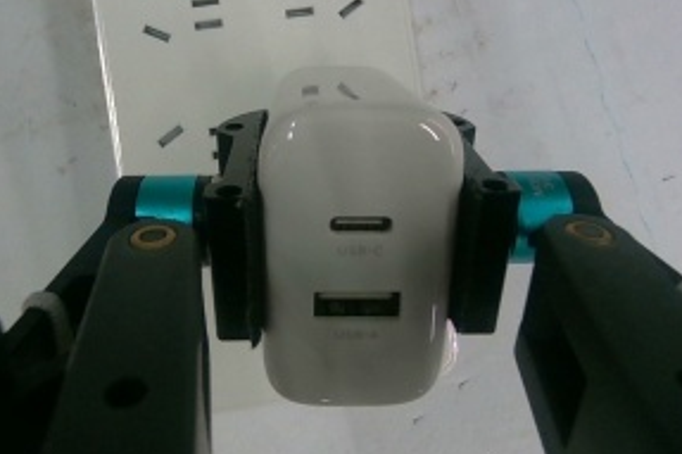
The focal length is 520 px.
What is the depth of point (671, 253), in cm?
17.6
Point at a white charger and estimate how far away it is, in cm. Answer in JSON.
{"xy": [360, 243], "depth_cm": 8.3}
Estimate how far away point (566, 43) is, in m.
0.17
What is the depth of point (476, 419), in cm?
17.2
